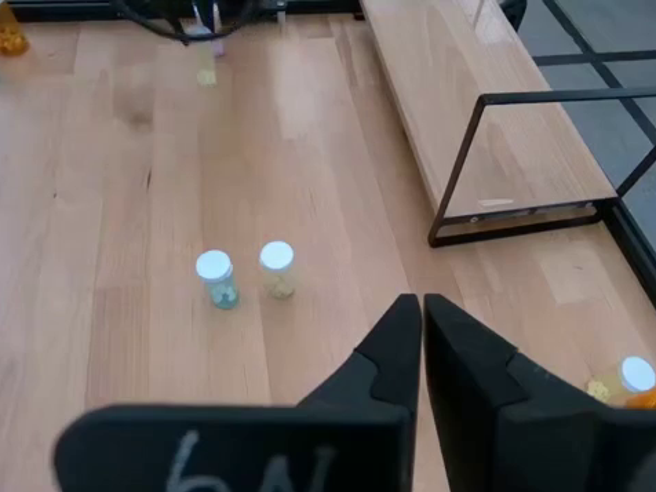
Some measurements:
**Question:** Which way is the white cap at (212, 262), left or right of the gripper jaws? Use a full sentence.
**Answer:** The lateral correction needed for the white cap at (212, 262) is to the left.

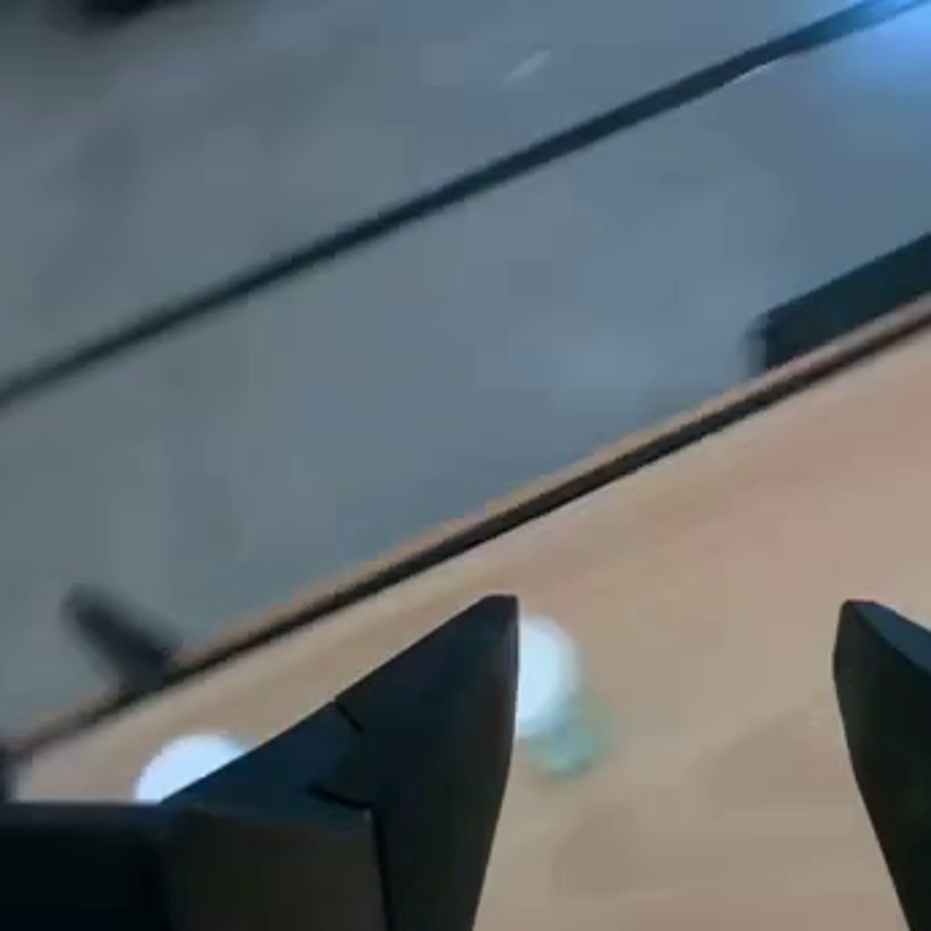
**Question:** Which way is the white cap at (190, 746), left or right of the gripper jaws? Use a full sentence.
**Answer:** The lateral correction needed for the white cap at (190, 746) is to the left.

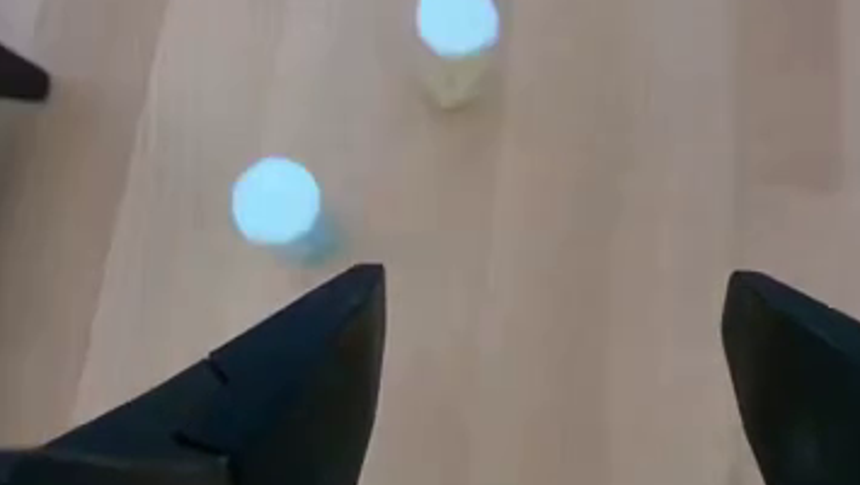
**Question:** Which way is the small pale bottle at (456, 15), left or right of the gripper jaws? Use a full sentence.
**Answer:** The lateral correction needed for the small pale bottle at (456, 15) is to the left.

